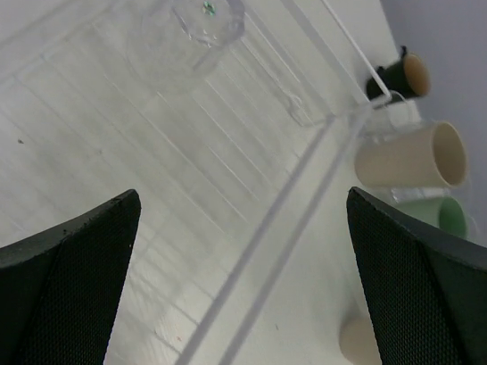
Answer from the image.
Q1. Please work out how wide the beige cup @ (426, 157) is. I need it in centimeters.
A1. 7.2

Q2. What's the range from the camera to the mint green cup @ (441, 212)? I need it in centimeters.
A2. 47.3

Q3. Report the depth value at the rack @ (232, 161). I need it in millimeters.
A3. 414

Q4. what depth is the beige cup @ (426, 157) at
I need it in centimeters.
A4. 42.4

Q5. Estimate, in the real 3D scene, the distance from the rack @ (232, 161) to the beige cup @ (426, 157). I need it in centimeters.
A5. 23.7

